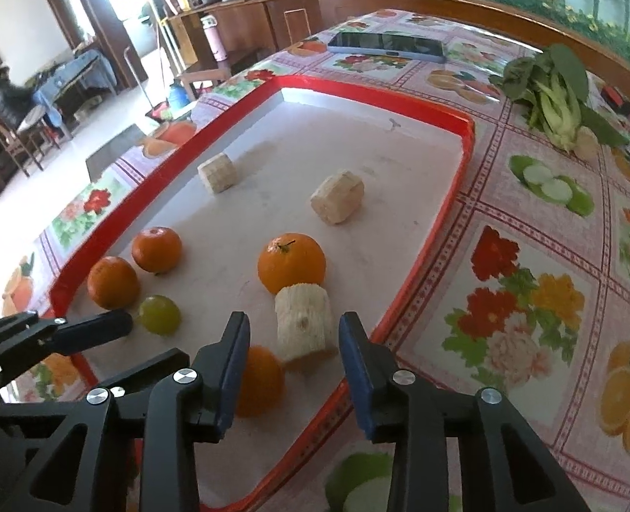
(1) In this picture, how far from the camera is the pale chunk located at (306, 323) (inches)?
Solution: 5.0 inches
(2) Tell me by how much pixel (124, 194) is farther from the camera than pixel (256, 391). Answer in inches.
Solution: 4.9 inches
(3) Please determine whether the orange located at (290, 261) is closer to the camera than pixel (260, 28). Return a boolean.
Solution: true
